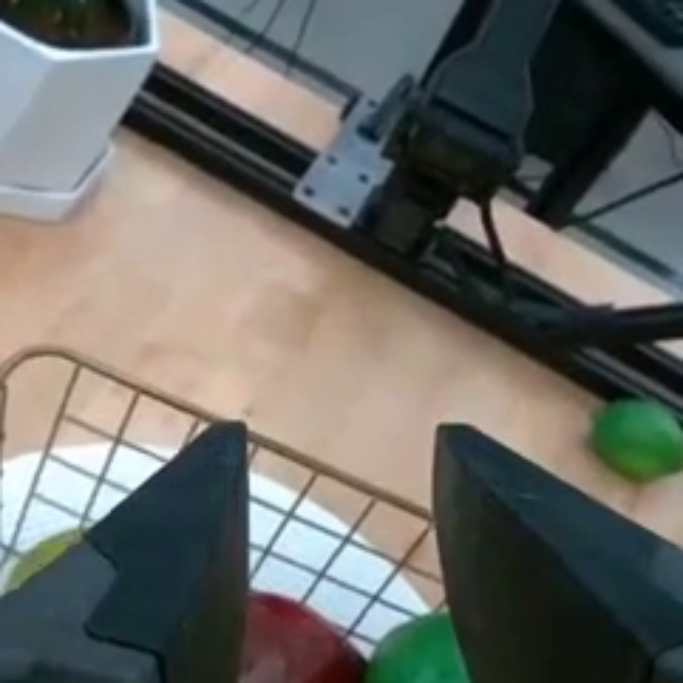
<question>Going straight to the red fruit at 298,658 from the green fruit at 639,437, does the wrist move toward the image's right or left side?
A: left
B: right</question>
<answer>A</answer>
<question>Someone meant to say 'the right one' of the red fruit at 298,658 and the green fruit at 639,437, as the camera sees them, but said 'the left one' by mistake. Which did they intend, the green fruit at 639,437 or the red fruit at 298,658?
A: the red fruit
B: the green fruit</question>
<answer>B</answer>
